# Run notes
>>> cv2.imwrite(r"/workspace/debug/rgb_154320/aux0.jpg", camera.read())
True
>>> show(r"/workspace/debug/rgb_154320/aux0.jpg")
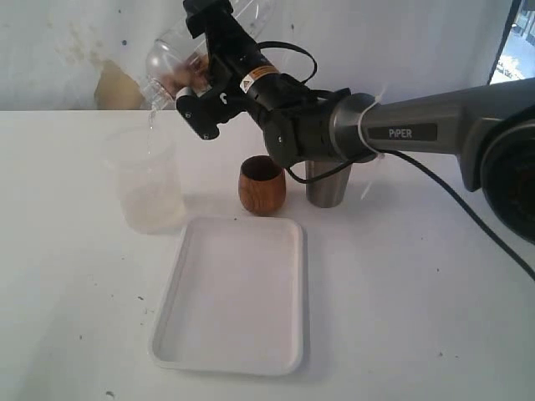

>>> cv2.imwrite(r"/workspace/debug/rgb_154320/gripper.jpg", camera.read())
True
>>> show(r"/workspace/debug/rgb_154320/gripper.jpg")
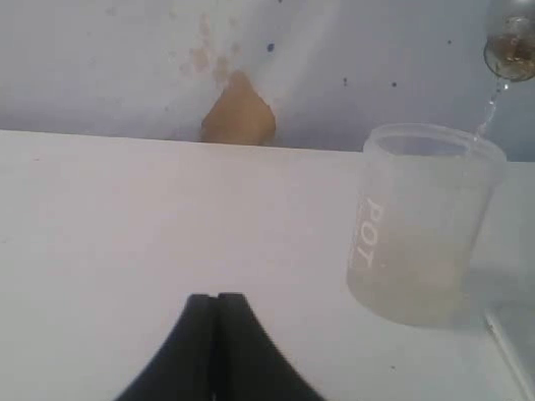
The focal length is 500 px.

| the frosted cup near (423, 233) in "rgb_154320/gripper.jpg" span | 15.3 cm. |
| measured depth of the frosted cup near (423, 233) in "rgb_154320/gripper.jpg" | 35.7 cm. |
